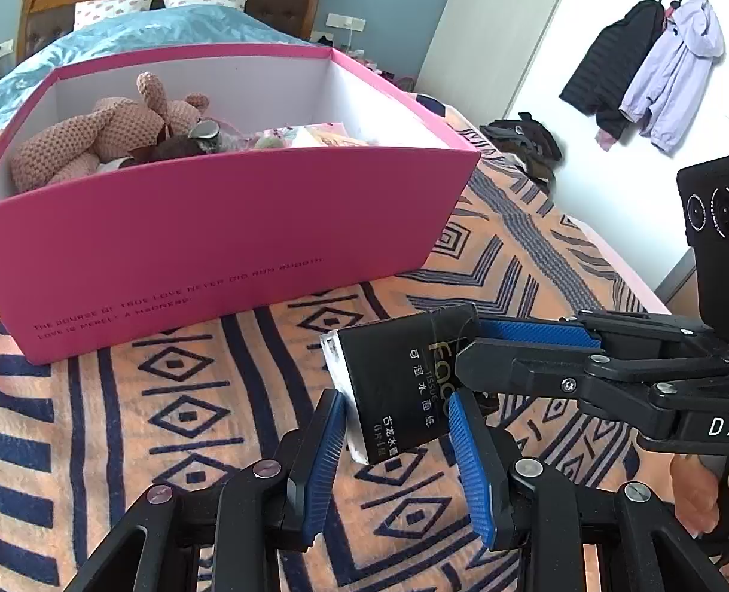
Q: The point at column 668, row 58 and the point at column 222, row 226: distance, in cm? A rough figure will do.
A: 155 centimetres
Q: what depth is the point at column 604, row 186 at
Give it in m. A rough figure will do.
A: 1.27 metres
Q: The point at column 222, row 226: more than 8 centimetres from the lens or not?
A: yes
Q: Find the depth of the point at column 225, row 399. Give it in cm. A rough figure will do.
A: 18 centimetres
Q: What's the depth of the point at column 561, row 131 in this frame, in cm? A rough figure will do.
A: 140 centimetres
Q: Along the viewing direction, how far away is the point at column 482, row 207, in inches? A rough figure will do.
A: 15 inches
